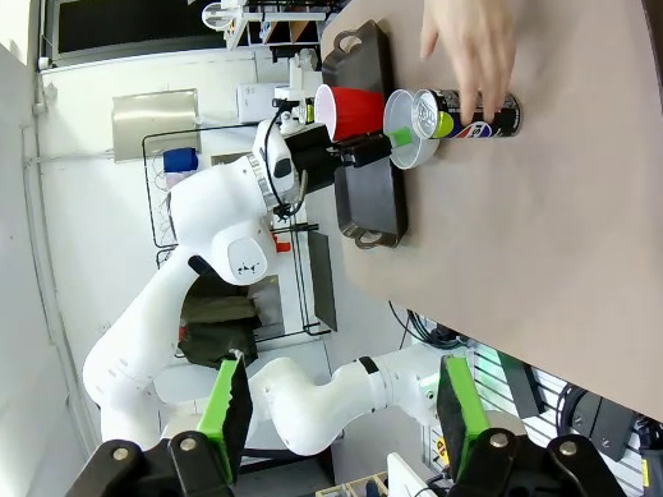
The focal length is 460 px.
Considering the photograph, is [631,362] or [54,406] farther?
[54,406]

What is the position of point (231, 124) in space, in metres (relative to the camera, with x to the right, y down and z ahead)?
(-0.847, -1.050, 3.785)

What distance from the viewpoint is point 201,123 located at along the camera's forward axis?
146.55 inches

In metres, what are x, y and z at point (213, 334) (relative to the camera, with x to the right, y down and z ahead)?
(-1.073, 0.781, 4.098)

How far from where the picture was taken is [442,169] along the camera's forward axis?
63.9cm

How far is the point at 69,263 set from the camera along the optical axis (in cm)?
359.1

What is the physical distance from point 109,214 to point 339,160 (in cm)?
356.2

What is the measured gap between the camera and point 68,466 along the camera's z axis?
3.15 meters

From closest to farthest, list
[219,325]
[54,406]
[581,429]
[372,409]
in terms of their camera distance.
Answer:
[581,429]
[372,409]
[54,406]
[219,325]

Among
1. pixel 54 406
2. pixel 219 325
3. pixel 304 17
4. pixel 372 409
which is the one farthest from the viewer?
pixel 219 325

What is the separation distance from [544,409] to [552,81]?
53.0cm

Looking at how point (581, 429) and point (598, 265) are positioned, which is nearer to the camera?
point (598, 265)

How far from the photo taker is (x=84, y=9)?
3.30 m

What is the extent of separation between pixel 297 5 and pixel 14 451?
133.61 inches

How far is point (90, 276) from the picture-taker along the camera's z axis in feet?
11.99

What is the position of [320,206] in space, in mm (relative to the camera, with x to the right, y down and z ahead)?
(-99, -360, 3951)

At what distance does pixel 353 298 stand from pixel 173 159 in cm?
184.1

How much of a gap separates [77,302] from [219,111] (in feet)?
6.81

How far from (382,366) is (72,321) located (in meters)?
3.67

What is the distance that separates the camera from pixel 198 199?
56.3cm

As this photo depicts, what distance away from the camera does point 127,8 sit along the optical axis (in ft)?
11.16

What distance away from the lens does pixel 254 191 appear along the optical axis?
22.81 inches
